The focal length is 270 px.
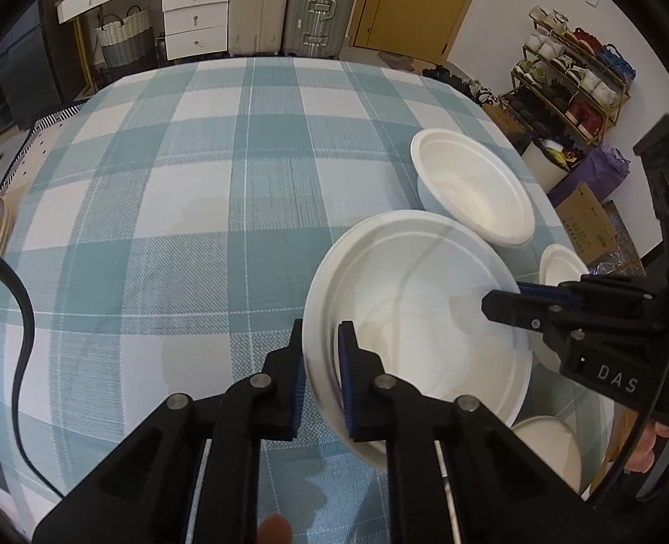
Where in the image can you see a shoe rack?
(573, 83)

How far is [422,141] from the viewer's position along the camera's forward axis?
235mm

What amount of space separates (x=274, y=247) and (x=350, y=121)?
0.684 ft

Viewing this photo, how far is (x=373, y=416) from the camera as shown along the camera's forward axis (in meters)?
0.069

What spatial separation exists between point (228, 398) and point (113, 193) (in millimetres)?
254

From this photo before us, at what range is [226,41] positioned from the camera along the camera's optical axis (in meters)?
1.108

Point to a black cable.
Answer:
[28,334]

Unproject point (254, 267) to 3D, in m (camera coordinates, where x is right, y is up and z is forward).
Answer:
(-0.060, 0.003, 0.199)

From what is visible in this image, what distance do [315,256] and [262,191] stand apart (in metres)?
0.080

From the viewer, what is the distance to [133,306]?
16.2 cm

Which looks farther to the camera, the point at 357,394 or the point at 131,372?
the point at 131,372

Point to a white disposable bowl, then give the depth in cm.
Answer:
(419, 308), 18.4 cm

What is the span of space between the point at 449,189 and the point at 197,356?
11.59 inches

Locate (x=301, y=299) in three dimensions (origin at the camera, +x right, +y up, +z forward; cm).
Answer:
(-2.4, -2.0, 19.7)

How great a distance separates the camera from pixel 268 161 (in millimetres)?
249

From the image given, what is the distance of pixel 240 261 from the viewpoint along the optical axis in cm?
19.8

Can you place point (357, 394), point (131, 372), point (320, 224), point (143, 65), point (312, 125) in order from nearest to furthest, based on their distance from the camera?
point (357, 394) → point (131, 372) → point (320, 224) → point (312, 125) → point (143, 65)

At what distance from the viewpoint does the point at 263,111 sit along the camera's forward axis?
285mm

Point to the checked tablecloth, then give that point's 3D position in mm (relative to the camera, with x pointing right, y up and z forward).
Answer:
(197, 202), at (-120, 61, 212)

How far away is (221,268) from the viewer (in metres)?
0.192

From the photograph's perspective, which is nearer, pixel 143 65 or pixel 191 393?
pixel 191 393
